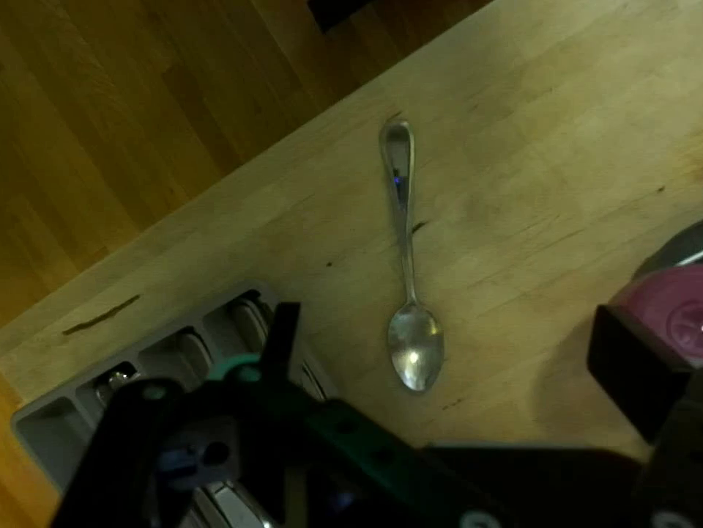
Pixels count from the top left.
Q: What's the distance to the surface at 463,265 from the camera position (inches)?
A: 15.3 inches
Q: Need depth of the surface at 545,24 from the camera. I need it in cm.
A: 34.3 centimeters
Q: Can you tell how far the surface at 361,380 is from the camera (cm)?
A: 42.3 centimeters
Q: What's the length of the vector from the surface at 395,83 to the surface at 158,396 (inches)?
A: 12.1 inches
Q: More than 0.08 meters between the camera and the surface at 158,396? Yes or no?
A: Yes
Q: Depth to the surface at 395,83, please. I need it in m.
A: 0.364 meters
